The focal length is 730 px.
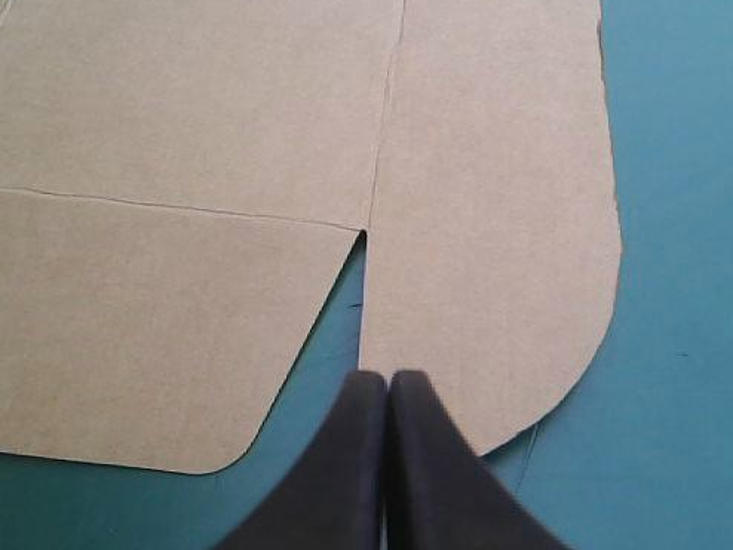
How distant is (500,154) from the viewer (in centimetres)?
29.6

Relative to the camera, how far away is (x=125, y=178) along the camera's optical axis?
0.289 meters

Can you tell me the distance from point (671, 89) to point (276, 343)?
201mm

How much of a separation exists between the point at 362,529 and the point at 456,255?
20.4cm

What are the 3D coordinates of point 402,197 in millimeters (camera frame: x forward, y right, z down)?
(286, 14, -30)

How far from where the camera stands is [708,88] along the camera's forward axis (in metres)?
0.313

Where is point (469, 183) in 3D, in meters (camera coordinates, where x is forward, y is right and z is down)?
(0.290, 0.041, -0.037)

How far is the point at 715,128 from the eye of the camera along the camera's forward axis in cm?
30.3

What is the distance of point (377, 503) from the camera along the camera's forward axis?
8.8 cm

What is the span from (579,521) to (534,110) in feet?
0.535

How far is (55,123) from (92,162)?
0.087 ft

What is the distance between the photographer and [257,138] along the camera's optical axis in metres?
0.298

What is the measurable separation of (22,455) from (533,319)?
0.175m

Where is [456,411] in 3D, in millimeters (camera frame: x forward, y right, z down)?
(248, 30, 45)

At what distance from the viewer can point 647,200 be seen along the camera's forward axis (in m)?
0.288

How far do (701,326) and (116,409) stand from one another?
20.4 cm

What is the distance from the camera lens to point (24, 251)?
0.897 feet

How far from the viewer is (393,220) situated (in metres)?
0.282
